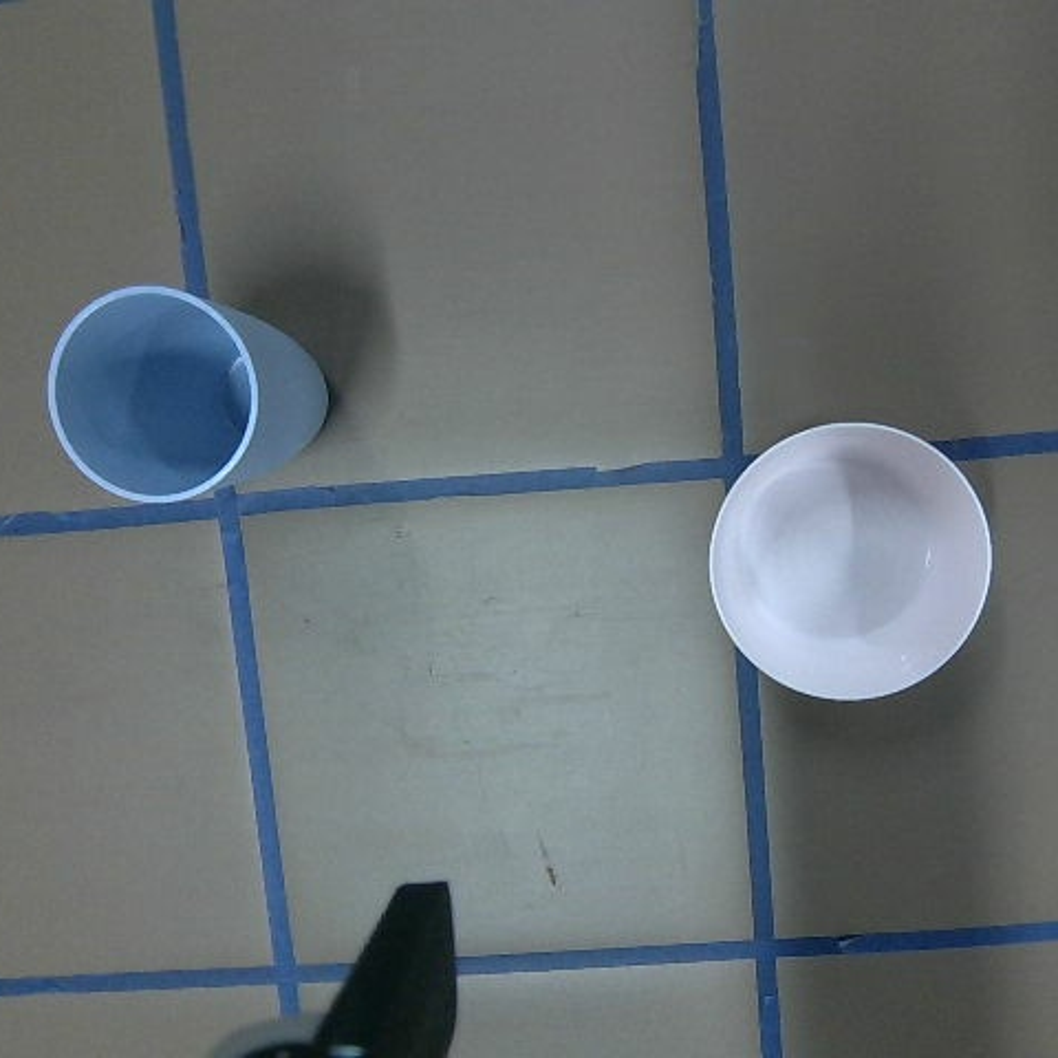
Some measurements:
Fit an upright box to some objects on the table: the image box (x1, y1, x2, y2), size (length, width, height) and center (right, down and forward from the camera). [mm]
1. blue cup: [46, 287, 328, 503], [78, 78, 101], [-129, -56, 450] mm
2. white bowl: [710, 423, 992, 701], [117, 116, 37], [141, 13, 444] mm

